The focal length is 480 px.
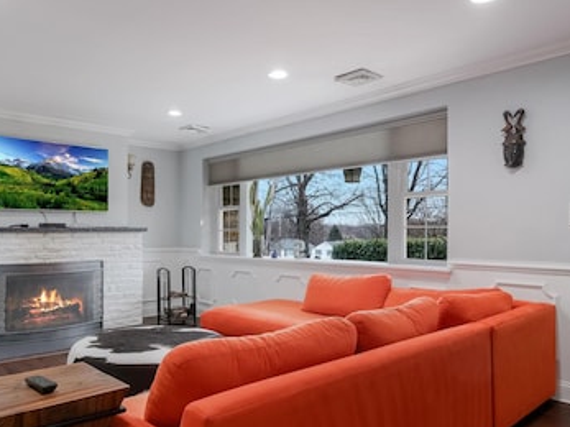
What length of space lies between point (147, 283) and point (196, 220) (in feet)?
3.63

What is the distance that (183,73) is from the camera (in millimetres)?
3827

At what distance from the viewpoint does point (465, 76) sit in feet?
12.5

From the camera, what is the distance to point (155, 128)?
5.77m

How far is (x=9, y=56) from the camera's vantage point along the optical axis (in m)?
3.41

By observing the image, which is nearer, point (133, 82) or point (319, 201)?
point (133, 82)

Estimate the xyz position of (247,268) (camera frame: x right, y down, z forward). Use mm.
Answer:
(-470, 682, 5790)

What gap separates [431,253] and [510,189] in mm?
917

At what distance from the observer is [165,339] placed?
322 cm

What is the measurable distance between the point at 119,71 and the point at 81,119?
178 centimetres

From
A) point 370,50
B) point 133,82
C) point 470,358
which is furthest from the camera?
point 133,82

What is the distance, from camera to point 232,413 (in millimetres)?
1291

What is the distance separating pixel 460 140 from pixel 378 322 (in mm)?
2302

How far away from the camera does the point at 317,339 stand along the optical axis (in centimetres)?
180

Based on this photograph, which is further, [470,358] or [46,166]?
[46,166]

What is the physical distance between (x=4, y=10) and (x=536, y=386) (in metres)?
3.89

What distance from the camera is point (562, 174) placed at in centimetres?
336

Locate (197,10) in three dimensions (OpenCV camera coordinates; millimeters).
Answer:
(-506, -1164, 2786)

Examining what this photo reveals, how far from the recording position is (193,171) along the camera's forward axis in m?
6.69

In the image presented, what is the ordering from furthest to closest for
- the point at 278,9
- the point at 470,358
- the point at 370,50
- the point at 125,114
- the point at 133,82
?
the point at 125,114, the point at 133,82, the point at 370,50, the point at 278,9, the point at 470,358

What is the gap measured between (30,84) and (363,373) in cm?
379

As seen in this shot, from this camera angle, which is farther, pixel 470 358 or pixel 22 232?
pixel 22 232

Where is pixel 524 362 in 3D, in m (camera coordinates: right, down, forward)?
(1.41, 0.88, 2.82)
